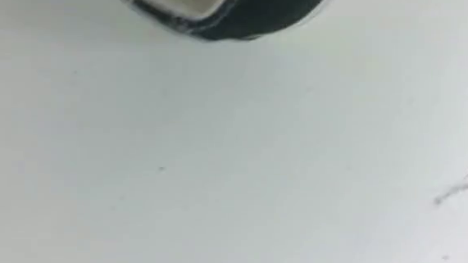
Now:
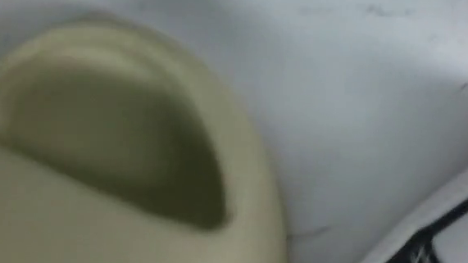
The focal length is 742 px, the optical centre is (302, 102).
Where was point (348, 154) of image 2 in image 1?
out of view
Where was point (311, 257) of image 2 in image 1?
out of view
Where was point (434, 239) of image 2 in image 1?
out of view
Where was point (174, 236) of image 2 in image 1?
out of view
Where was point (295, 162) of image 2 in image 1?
out of view
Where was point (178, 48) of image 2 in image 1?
out of view
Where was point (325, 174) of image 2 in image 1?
out of view
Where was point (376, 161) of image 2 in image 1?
out of view
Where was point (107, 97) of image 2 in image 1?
out of view
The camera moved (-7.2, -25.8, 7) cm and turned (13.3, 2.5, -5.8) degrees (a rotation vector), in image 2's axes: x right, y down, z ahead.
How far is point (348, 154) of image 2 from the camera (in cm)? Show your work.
In image 1: out of view, so can't triangulate
Depth ≈ 21.6 cm
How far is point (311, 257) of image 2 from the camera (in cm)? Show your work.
In image 1: out of view, so can't triangulate
Depth ≈ 21.4 cm
